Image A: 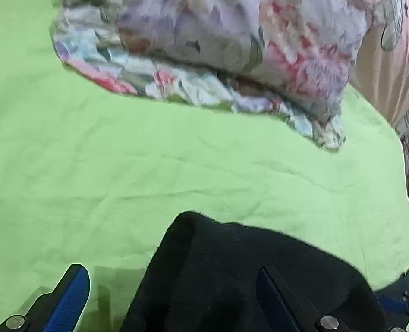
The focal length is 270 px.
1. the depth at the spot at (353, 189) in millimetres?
397
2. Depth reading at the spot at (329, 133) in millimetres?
400
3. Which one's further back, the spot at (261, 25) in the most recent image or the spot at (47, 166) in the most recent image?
spot at (261, 25) in the most recent image
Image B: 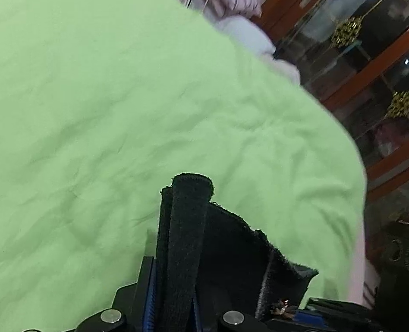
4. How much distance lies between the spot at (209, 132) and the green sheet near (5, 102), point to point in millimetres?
188
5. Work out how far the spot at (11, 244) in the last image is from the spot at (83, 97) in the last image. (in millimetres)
128
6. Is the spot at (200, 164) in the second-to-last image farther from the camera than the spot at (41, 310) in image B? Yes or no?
yes
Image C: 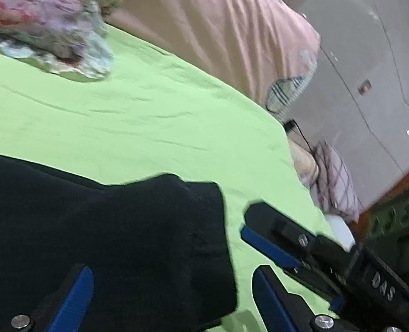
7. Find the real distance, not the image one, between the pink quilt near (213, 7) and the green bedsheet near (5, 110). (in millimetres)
509
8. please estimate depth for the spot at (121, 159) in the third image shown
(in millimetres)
319
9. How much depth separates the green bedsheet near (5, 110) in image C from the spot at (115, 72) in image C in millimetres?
195
